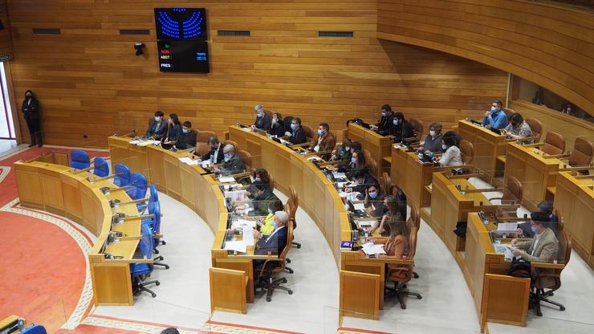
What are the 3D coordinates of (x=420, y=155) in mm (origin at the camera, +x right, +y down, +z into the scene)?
(2038, -193, 10625)

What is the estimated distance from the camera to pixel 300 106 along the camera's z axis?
1442 centimetres

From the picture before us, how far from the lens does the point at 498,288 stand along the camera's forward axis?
280 inches

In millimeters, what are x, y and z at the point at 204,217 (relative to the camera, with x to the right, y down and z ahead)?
(-1560, 844, 10812)

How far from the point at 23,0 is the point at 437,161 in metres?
10.9

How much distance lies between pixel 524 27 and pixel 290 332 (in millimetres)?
5889

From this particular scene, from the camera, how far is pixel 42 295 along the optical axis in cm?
871

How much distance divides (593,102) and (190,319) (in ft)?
18.6

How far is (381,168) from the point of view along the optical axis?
39.4ft

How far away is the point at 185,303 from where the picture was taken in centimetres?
815

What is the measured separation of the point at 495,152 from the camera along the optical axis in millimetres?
11164

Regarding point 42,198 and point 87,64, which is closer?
point 42,198

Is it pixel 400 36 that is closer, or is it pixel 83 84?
pixel 400 36

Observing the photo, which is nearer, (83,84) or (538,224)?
(538,224)

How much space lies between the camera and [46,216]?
11.6 m

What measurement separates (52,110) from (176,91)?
3.47 meters

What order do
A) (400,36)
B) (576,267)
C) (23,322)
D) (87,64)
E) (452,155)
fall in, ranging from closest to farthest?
(23,322) → (576,267) → (452,155) → (400,36) → (87,64)

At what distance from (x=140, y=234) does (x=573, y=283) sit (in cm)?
559

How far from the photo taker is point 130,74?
15227mm

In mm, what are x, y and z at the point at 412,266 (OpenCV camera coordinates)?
(1370, 1171, 7586)

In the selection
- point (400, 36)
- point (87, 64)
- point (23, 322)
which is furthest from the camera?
point (87, 64)

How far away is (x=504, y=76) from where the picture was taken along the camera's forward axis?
13.1m

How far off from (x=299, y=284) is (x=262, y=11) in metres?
7.49
